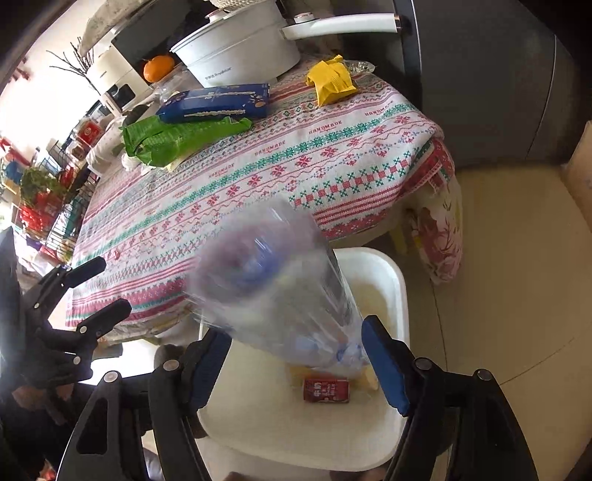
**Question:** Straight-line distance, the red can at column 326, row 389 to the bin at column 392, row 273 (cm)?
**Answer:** My estimate is 27.2cm.

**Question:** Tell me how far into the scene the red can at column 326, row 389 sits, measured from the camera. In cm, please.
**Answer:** Approximately 35.9cm.

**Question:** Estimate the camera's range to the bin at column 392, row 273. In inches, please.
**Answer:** Its depth is about 7.9in.

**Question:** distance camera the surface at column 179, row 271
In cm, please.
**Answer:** Around 22.6cm.

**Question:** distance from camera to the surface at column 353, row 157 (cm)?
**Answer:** 18.7cm, roughly.

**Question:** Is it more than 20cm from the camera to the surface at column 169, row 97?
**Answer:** Yes

